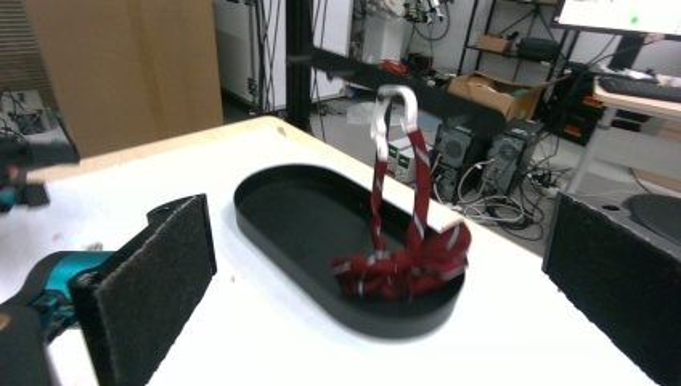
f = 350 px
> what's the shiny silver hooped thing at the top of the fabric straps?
A metal hook, looks like a carabiner
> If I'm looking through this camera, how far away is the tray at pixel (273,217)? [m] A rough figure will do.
0.4m
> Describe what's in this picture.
A black oval tray on a white tabletop holds a dark red striped fabric bundle hanging from a silver carabiner-like hook, with gripper jaws at the sides and a cluttered lab behind.
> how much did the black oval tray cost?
Can't tell its price from a photo.
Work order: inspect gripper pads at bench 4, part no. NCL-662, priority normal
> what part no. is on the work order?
NCL-662
